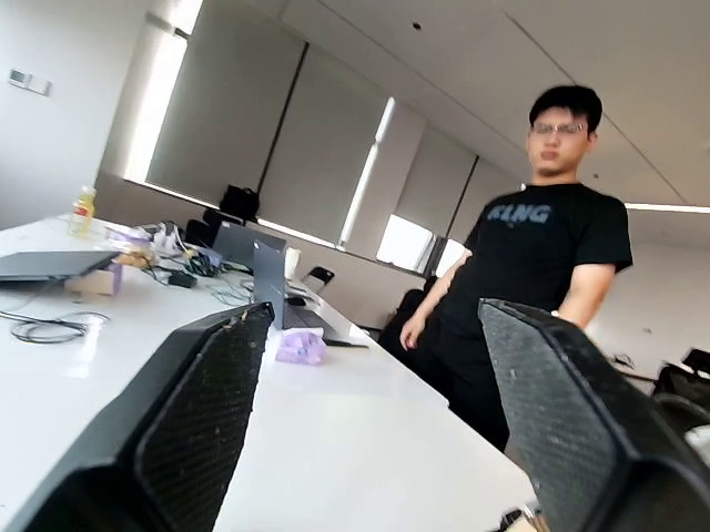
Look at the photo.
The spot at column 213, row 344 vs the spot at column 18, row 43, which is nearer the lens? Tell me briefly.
Looks like the spot at column 213, row 344.
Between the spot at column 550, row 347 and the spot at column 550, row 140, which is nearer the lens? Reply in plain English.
The spot at column 550, row 347, by the look of it.
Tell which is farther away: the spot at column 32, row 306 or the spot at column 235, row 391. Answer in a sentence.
I think the spot at column 32, row 306.
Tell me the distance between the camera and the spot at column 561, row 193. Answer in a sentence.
It's 93.9 cm away.
